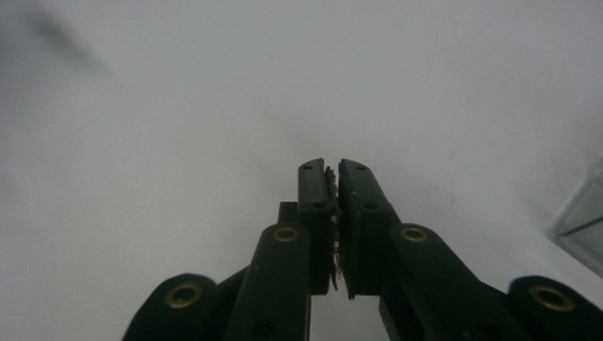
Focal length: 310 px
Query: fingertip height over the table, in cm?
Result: about 5.5 centimetres
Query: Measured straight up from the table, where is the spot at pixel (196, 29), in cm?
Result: about 0.0 centimetres
